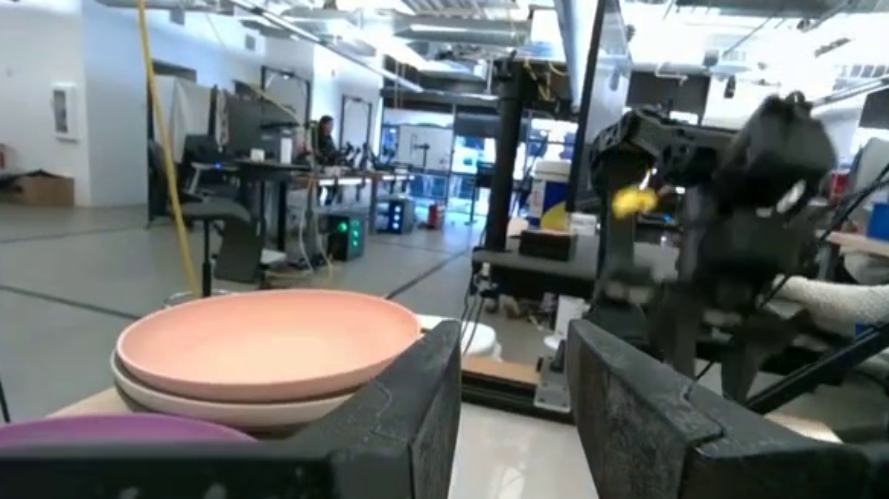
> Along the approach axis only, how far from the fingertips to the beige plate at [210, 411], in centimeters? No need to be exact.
12
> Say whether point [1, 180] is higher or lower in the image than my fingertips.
higher
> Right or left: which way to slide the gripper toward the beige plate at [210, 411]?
left
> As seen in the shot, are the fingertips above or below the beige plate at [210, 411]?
above
